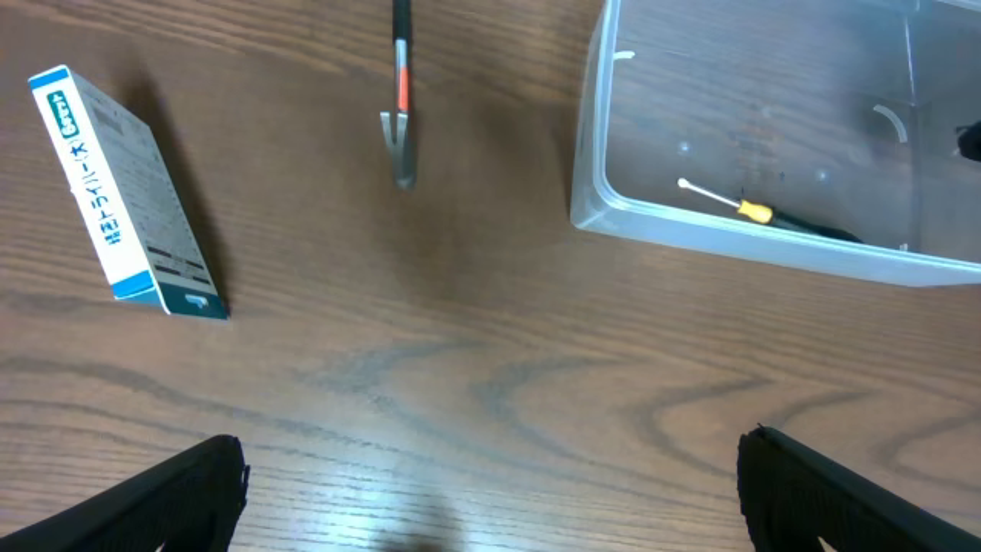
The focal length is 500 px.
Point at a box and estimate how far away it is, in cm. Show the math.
Position in the image: (120, 184)
Edge pixels: (73, 72), (174, 313)
Size in pixels = sqrt((174 - 73)^2 + (313 - 72)^2) = 261 px
Actual size ≈ 14.6 cm
Distance = focal length * actual size / size in pixels = 500 * 14.6 / 261 = 28.0 cm
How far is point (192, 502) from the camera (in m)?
0.081
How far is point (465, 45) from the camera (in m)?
0.378
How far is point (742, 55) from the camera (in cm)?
40.9
